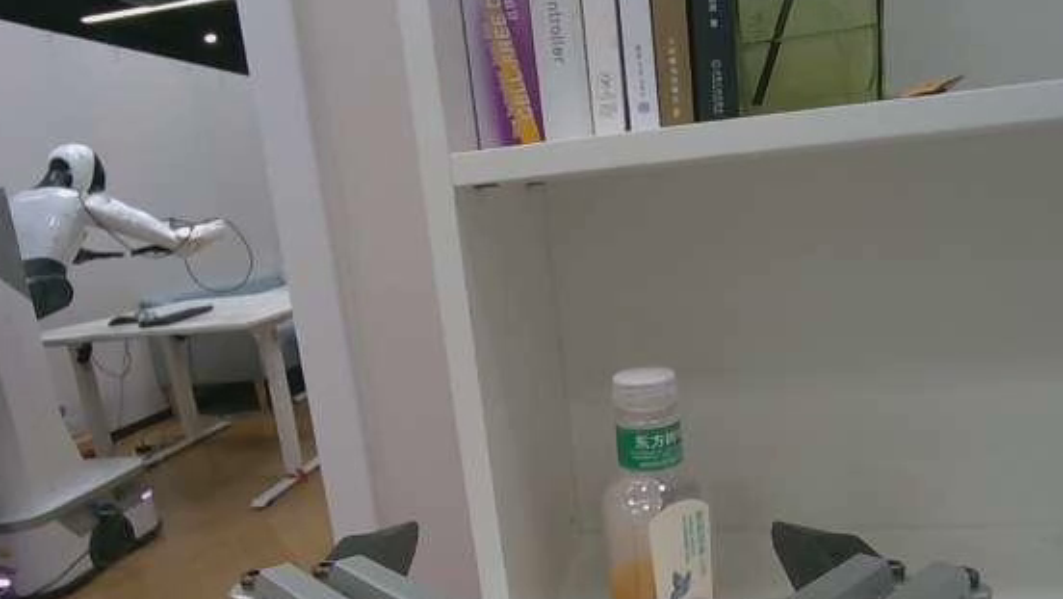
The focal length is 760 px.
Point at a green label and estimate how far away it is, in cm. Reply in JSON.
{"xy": [655, 447], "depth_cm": 46.1}
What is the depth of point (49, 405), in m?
2.396
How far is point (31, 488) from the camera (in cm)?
231.9
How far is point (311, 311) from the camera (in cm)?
73.1
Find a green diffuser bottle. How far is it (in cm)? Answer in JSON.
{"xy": [809, 33], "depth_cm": 47.9}
